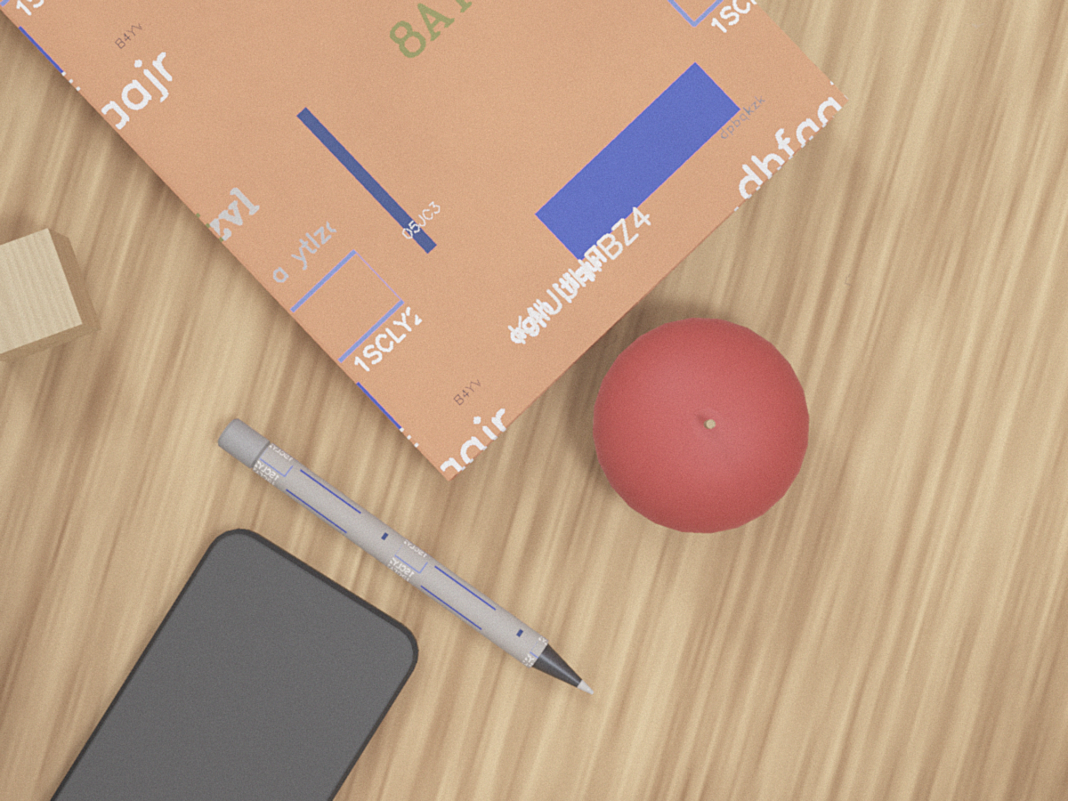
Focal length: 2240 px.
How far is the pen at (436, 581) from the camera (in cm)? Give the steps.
True span ≈ 13.7 cm
Edges: (224, 429), (592, 693)
Apparent span = √((592 - 224)² + (693 - 429)²) = 453 px
Depth = focal length × true span / apparent span = 2240 × 13.7 / 453 = 67.7 cm
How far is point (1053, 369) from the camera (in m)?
0.69
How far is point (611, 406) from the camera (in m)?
0.64
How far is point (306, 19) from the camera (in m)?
0.66
